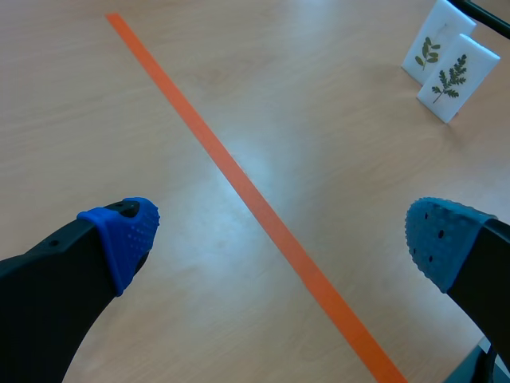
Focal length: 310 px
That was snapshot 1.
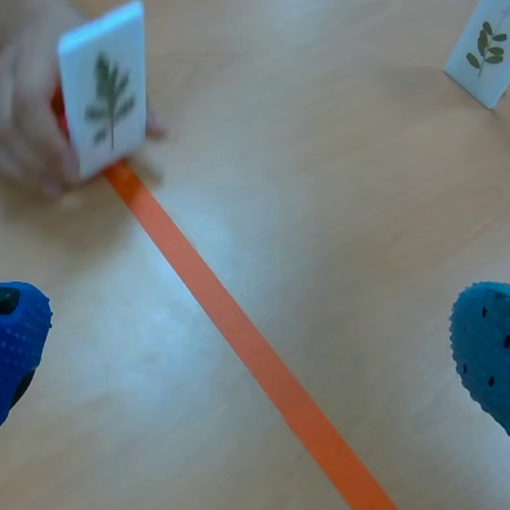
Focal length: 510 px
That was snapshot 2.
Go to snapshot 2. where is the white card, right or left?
left
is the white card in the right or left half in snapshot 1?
right
